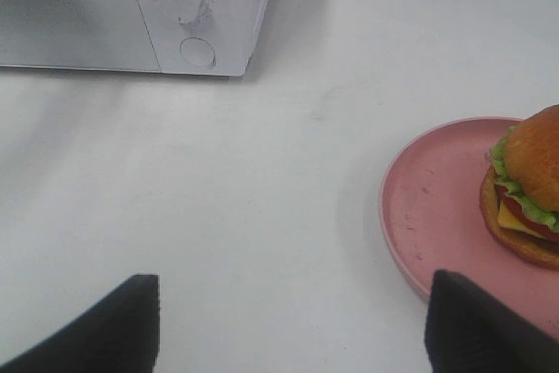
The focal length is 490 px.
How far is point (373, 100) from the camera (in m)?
0.507
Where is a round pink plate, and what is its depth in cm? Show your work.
Location: (439, 208)
Edge pixels: (421, 135), (542, 328)
Size in pixels = √((542 - 421)² + (328 - 135)²) = 228 px
Real size ≈ 18.3 cm
Distance from the camera = focal length · real size / size in pixels = 490 · 18.3 / 228 = 39.3 cm
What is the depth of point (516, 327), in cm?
9.0
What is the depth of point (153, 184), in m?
0.454
